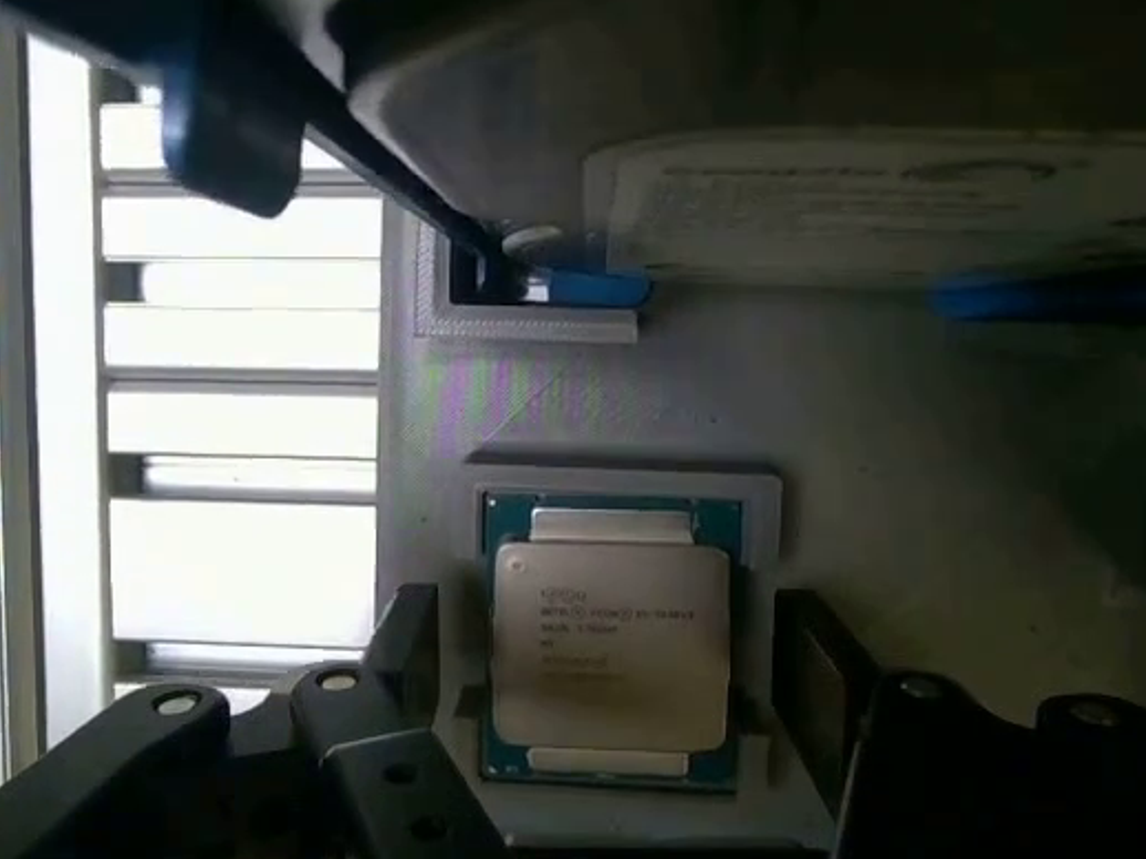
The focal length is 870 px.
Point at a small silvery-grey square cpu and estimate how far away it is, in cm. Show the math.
Location: (611, 649)
Edge pixels: (494, 646), (728, 646)
Apparent size = 728 - 494 = 234 px
Real size: about 4.1 cm
Depth = focal length * real size / apparent size = 870 * 4.1 / 234 = 15.2 cm
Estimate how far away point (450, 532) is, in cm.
16.7
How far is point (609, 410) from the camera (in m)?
0.164
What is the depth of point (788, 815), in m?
0.166
